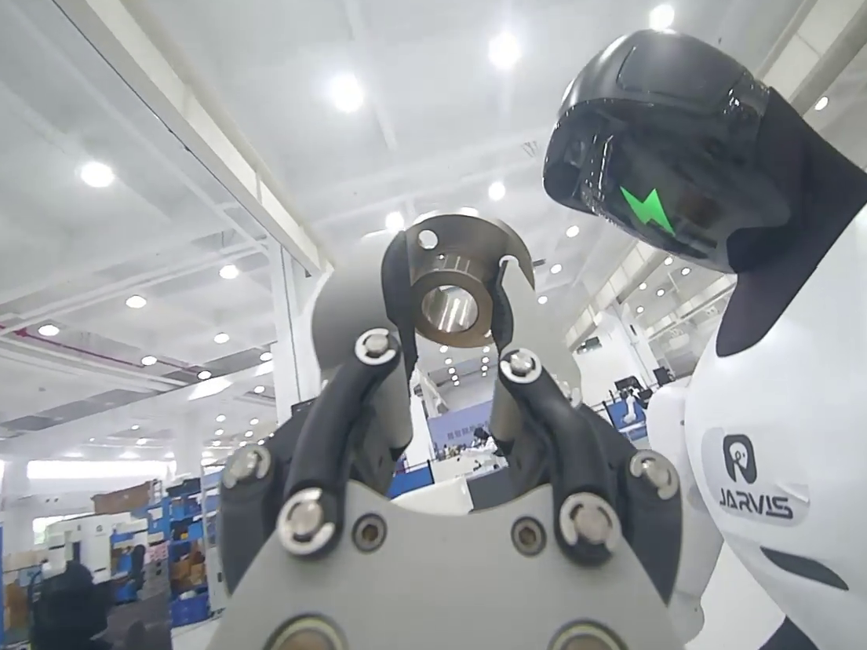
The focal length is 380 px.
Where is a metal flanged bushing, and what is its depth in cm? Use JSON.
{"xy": [455, 253], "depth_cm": 13.2}
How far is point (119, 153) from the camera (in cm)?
397.2
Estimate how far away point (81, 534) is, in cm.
296.1
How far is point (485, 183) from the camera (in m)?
6.016
